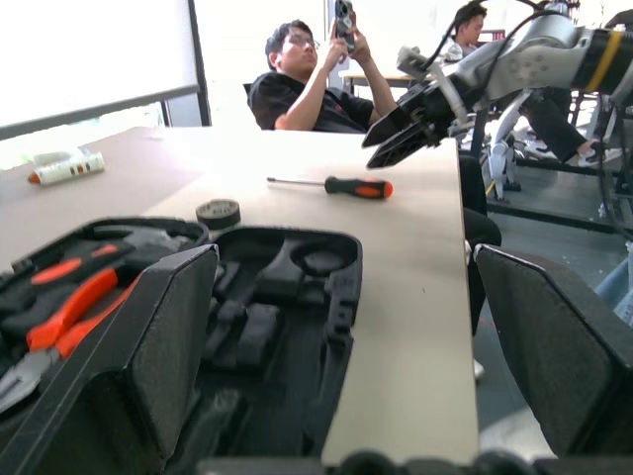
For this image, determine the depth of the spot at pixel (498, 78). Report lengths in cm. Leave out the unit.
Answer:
39.5
